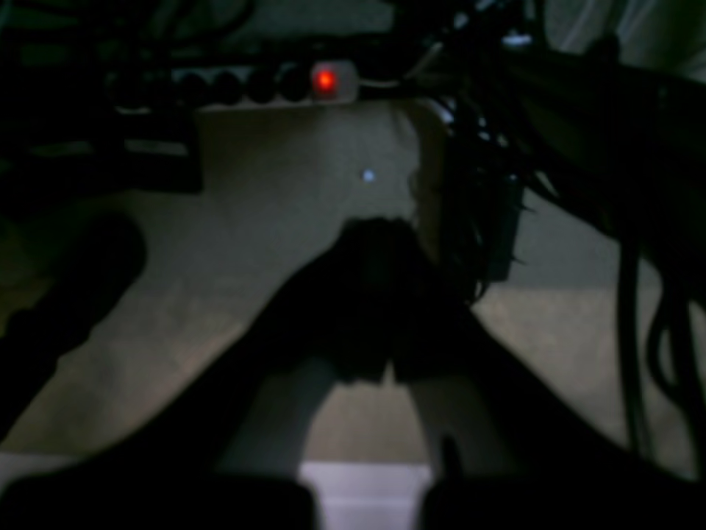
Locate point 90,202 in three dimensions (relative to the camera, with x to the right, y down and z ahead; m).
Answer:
(-0.444, -0.107, 0.692)

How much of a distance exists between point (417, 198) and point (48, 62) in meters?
0.557

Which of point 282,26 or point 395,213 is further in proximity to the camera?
point 395,213

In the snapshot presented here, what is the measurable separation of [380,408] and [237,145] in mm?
650

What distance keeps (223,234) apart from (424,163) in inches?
14.29

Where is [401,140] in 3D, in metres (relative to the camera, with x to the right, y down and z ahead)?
(0.073, -0.185, 0.593)

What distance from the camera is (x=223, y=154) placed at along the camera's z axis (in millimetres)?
628

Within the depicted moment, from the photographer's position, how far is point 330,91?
0.481 metres

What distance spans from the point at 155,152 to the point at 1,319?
58.8 cm

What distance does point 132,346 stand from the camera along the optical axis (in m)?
0.872

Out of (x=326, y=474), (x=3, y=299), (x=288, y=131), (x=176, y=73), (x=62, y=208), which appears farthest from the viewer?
(x=326, y=474)

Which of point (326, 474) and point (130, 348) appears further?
point (326, 474)

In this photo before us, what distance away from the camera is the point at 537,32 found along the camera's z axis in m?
0.454

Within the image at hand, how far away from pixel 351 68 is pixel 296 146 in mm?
171

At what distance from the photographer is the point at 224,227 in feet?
2.284

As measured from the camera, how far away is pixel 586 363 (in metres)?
0.799

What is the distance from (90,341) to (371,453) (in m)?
0.712

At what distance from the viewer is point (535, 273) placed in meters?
0.697

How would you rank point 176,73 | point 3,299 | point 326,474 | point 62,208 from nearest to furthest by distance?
point 176,73 < point 62,208 < point 3,299 < point 326,474

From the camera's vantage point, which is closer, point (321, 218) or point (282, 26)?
point (282, 26)

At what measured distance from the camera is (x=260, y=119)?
0.594 m

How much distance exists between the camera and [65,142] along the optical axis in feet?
1.972

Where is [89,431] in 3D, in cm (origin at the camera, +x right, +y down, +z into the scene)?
(-68.3, 43.2, 104.8)
